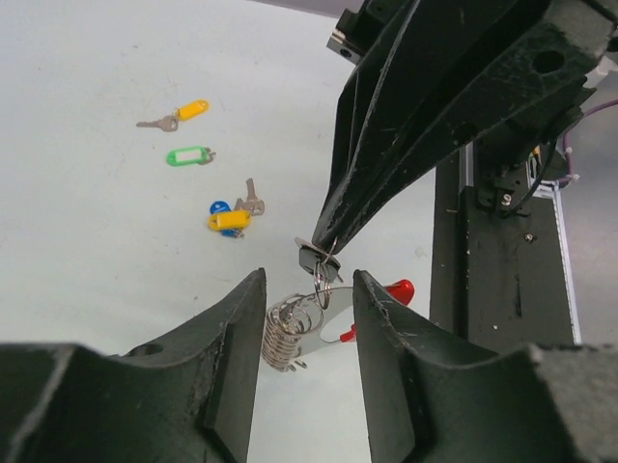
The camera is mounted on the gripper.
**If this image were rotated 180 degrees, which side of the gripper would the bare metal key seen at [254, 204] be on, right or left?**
right

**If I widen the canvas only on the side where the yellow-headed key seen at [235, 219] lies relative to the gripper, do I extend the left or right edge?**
left

